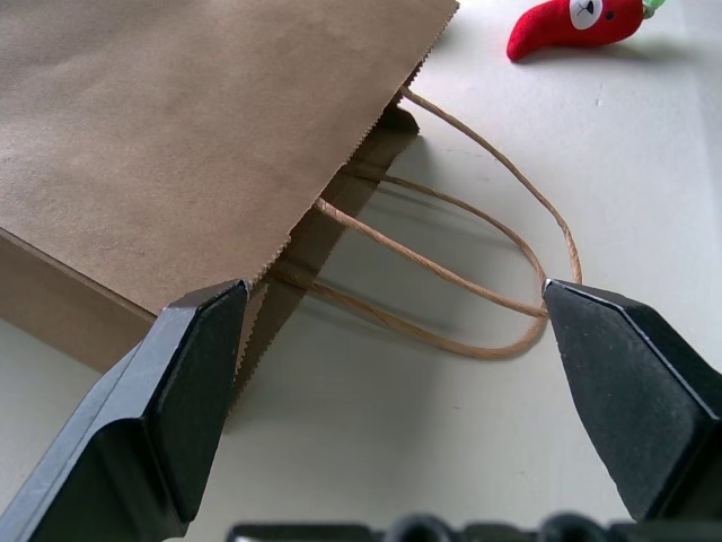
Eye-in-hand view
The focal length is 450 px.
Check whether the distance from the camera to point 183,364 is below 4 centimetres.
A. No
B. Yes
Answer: A.
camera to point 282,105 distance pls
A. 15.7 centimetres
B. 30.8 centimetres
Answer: A.
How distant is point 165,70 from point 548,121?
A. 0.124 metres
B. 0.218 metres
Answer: B.
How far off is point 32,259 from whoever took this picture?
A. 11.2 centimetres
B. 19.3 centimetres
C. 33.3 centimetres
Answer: A.
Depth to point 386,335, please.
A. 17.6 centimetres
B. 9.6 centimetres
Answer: A.
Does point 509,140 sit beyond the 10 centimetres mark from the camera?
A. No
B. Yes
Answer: B.
